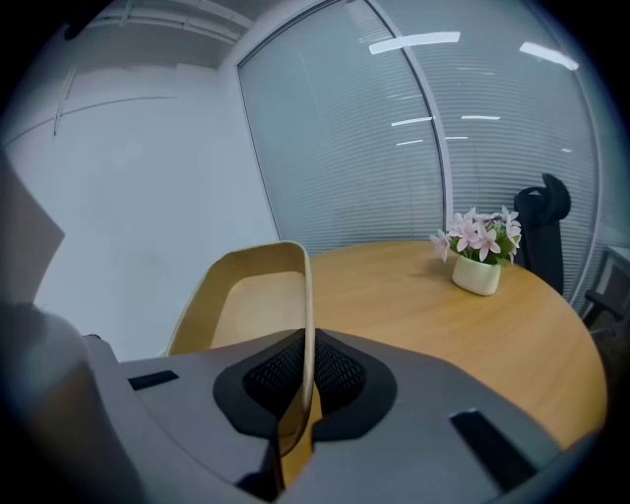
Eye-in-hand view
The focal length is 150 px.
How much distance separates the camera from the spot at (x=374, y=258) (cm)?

53.3

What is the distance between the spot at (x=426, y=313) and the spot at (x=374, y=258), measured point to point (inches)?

12.2

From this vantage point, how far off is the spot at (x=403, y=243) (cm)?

59.7

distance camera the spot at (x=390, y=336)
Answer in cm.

22.5

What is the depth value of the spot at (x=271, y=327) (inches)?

5.3

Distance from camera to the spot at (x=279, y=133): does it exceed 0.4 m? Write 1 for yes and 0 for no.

1

